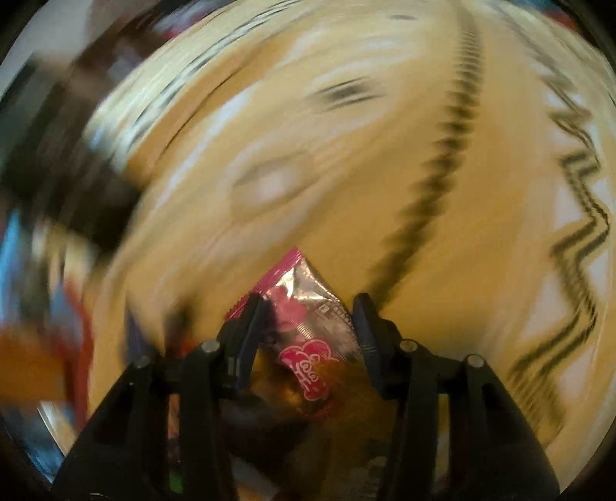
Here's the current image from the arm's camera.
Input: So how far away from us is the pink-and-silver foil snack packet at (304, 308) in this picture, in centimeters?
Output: From where the picture was taken, the pink-and-silver foil snack packet at (304, 308) is about 10.2 cm away.
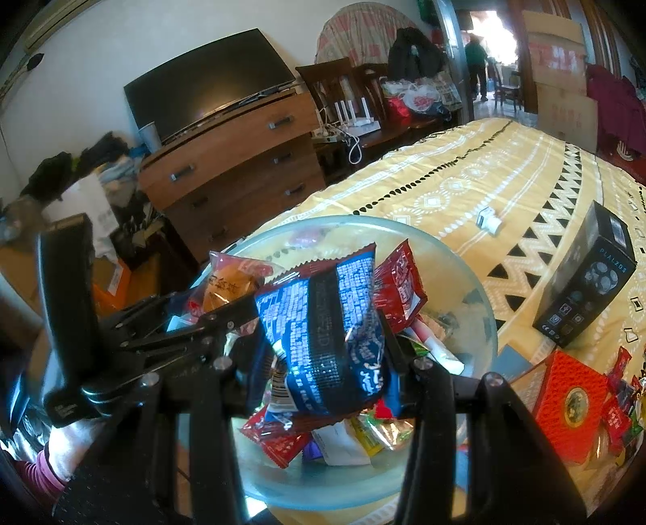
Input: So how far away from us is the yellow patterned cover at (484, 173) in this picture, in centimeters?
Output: From where the picture was taken, the yellow patterned cover at (484, 173) is about 53.4 cm away.
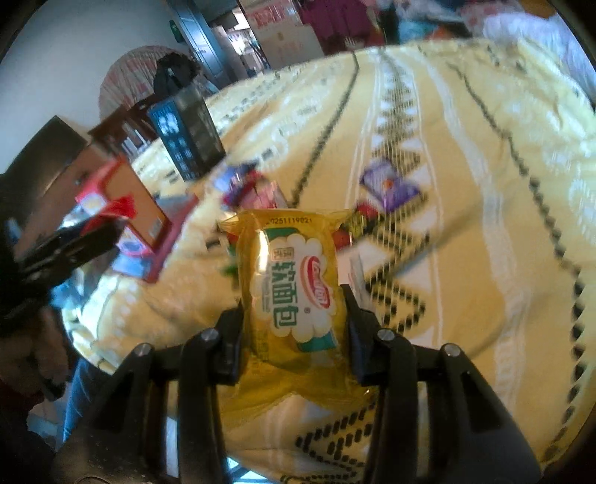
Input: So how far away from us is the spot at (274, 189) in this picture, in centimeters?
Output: From where the picture was taken, the spot at (274, 189) is about 30.1 cm away.
